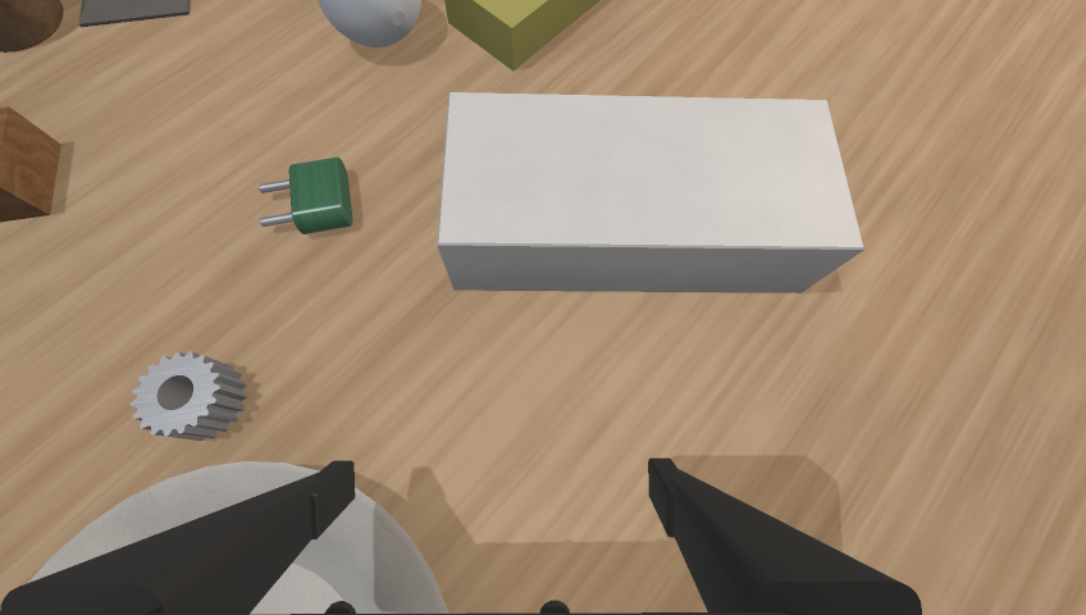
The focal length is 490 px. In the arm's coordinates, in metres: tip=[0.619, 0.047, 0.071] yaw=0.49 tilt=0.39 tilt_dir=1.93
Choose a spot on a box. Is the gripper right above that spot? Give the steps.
Box: at (642, 194)
Going straight down, the gripper lands at: (506, 479)
Offset right in the image: about 0.055 m
Offset up in the image: about 0.108 m
Image right, in the arm's axes = (cos(yaw), sin(yaw)) = (cos(0.49), sin(0.49)) = (0.882, 0.471)
Image up, in the arm's axes = (-sin(yaw), cos(yaw)) = (-0.471, 0.882)
Move = offset right * image right + offset up * image up = 0.055 * (0.882, 0.471) + 0.108 * (-0.471, 0.882) = (-0.002, 0.121) m
New position = tip + move = (0.619, 0.047) + (-0.002, 0.121) = (0.617, 0.168) m
Length of the move = sqrt((-0.002)^2 + 0.121^2) = 0.121 m
Lined up (within 0.02 m)? 0.121 >= 0.02, so no
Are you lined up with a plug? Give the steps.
Plug: at (314, 196)
Going straight down, the gripper lands at: (506, 479)
Offset right in the image: about -0.090 m
Offset up in the image: about 0.126 m
Image right, in the arm's axes = (cos(yaw), sin(yaw)) = (cos(0.49), sin(0.49)) = (0.882, 0.471)
Image up, in the arm's axes = (-sin(yaw), cos(yaw)) = (-0.471, 0.882)
Move = offset right * image right + offset up * image up = -0.090 * (0.882, 0.471) + 0.126 * (-0.471, 0.882) = (-0.139, 0.069) m
New position = tip + move = (0.619, 0.047) + (-0.139, 0.069) = (0.480, 0.116) m
Length of the move = sqrt((-0.139)^2 + 0.069^2) = 0.155 m
Lined up (within 0.02 m)? 0.155 >= 0.02, so no
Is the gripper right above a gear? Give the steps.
Gear: at (177, 388)
Going straight down, the gripper lands at: (506, 479)
Offset right in the image: about -0.135 m
Offset up in the image: about 0.037 m
Image right, in the arm's axes = (cos(yaw), sin(yaw)) = (cos(0.49), sin(0.49)) = (0.882, 0.471)
Image up, in the arm's axes = (-sin(yaw), cos(yaw)) = (-0.471, 0.882)
Move = offset right * image right + offset up * image up = -0.135 * (0.882, 0.471) + 0.037 * (-0.471, 0.882) = (-0.136, -0.031) m
New position = tip + move = (0.619, 0.047) + (-0.136, -0.031) = (0.483, 0.016) m
Length of the move = sqrt((-0.136)^2 + (-0.031)^2) = 0.139 m
Lined up (within 0.02 m)? 0.139 >= 0.02, so no
